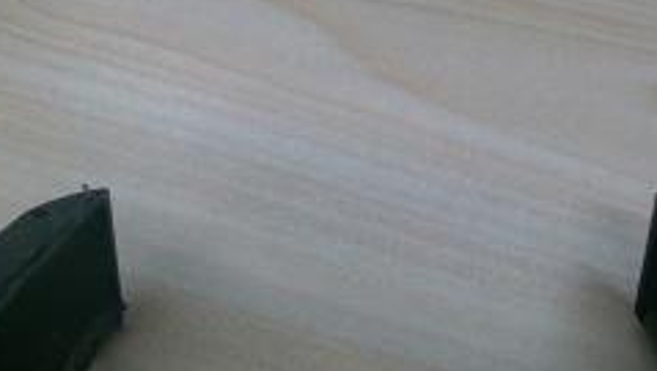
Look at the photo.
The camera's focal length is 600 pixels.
* **range to the spot at pixel (224, 100):** 4.7 inches.
* **the spot at pixel (562, 119) depth:** 4.6 inches.
* **camera depth of the spot at pixel (136, 185):** 4.4 inches.
* **depth to the spot at pixel (548, 28):** 5.1 inches.
* **the spot at pixel (424, 81) z distance from camera:** 4.8 inches.
* **the spot at pixel (496, 169) depth from viewpoint:** 4.4 inches.
